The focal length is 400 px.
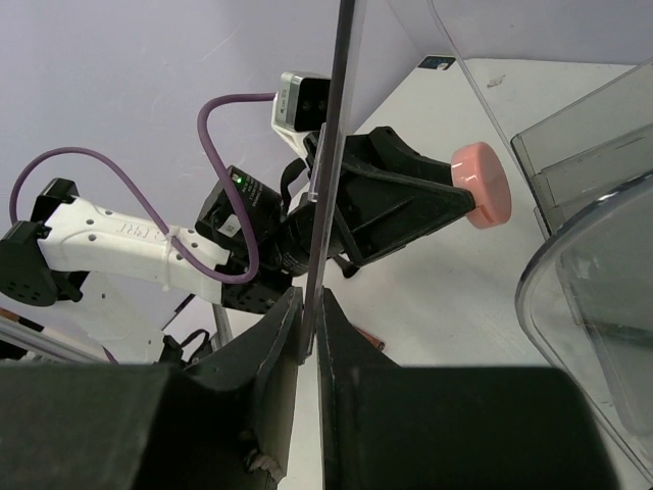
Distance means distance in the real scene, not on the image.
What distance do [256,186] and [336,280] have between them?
0.334 m

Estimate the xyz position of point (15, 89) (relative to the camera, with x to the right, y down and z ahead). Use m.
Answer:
(-0.528, -0.274, 0.671)

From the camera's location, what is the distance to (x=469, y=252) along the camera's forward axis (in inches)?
19.83

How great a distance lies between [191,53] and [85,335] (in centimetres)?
66.1

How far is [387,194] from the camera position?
0.263m

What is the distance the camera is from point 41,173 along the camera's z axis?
2.428ft

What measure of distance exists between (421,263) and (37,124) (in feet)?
2.323

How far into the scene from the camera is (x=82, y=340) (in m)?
0.911

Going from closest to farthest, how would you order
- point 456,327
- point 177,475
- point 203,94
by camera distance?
point 177,475
point 456,327
point 203,94

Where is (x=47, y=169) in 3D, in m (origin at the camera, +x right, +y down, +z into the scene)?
(-0.524, -0.152, 0.741)

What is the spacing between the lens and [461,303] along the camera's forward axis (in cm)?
47.0

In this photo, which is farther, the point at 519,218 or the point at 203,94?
the point at 203,94

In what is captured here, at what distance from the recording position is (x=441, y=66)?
0.818 m

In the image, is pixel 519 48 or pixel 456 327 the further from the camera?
pixel 519 48

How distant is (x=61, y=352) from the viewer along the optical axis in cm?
88.2

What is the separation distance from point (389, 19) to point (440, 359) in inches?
29.10

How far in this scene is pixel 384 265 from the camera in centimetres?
59.3

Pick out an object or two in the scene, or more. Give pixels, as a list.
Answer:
- clear panel (332, 153)
